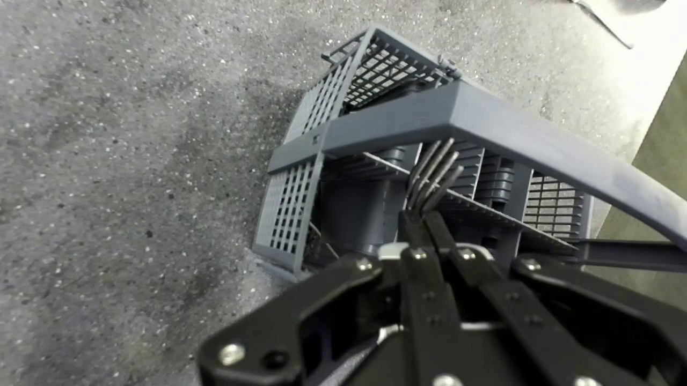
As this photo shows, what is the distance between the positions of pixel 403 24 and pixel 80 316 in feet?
1.176

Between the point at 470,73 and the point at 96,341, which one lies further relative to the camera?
the point at 470,73

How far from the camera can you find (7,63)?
24.6 centimetres

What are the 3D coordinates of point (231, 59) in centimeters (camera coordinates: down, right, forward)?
(-10.5, -9.0, 30.8)

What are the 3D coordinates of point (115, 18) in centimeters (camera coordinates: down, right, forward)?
(-12.2, -16.1, 27.4)

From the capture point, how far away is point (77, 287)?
255 mm

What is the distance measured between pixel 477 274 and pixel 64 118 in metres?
0.274

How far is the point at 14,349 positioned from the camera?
0.785 ft

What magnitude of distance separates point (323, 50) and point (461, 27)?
170 mm

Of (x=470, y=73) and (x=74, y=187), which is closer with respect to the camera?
(x=74, y=187)

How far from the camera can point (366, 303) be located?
0.121 meters

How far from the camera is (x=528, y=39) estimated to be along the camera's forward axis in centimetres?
46.9

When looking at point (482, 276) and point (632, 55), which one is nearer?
point (482, 276)

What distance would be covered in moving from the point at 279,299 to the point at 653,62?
0.731 meters

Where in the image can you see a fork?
[419, 186]

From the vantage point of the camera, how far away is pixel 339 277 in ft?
0.370

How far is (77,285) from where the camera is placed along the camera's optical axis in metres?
0.255

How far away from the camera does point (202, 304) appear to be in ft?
0.948
